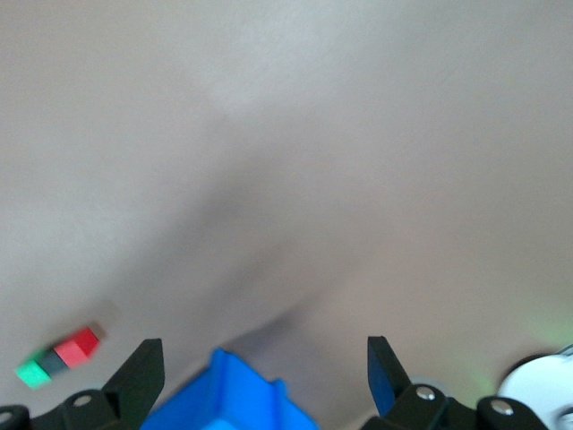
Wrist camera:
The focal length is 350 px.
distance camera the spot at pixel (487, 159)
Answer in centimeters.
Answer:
48.5 cm from the camera.
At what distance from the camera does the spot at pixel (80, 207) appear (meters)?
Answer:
0.473 m.
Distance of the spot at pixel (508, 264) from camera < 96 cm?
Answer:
yes
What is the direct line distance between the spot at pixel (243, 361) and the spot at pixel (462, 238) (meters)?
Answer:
The distance is about 0.404 m.
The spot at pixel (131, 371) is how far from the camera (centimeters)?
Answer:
Roughly 12.0 cm.
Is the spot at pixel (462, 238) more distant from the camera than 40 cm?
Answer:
yes
